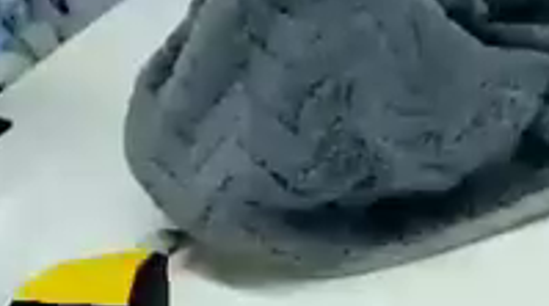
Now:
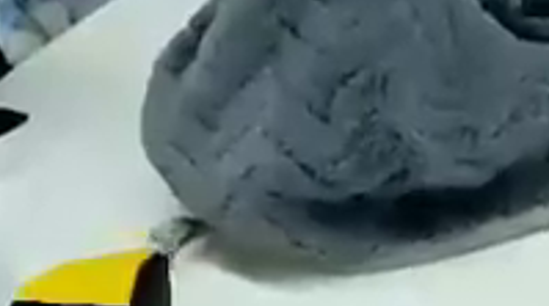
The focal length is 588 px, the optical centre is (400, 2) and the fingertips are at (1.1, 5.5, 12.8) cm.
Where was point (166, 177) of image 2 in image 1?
[150, 191]
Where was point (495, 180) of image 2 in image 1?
[461, 184]
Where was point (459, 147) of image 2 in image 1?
[424, 152]
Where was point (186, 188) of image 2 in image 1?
[168, 201]
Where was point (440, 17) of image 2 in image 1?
[404, 28]
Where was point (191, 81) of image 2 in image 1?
[169, 97]
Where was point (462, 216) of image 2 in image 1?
[431, 219]
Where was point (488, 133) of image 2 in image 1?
[451, 138]
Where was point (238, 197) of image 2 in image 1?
[216, 207]
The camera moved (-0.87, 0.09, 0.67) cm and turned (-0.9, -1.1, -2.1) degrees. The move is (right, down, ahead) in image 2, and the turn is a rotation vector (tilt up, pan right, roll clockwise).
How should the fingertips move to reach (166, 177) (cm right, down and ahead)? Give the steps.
Same point in image 1: (150, 191)
Lens distortion: too large to triangulate
Depth ≈ 21.0 cm
Right of the camera ≈ -9.2 cm
Down from the camera ≈ 6.9 cm
From the fingertips = (right, down, depth) - fingertips = (-9.2, 6.9, 21.0) - (1.1, 5.5, 12.8) = (-10.3, 1.4, 8.2) cm
If I closed now, would that point be between the fingertips? no
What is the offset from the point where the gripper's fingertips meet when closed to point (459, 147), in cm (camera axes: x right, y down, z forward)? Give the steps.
Same point in image 1: (424, 152)
Lens distortion: small
Without the rotation = (424, 152) rotated by (0.9, 1.1, 2.1) degrees = (430, 143)
Disparity in x = 430 - 459 = -29 px
Pixels from centre = 430 - 400 = 30 px
Depth = (focal length × move right - pixels from centre × move ahead) / disparity = (588 × (-0.87) - 30 × 0.67) / (-29) = (-511.56 - 20.1) / (-29) = -531.66 / (-29) = 18.3 cm
Right of the camera = (x - centre x) × depth / focal length = (459 - 400) × 18.3 / 588 = 1.8 cm
Down from the camera = (y - centre y) × depth / focal length = (147 - 2) × 18.3 / 588 = 4.5 cm
From the fingertips = (right, down, depth) - fingertips = (1.8, 4.5, 18.3) - (1.1, 5.5, 12.8) = (0.7, -1.0, 5.5) cm
If I closed now, would that point be between the fingertips? no
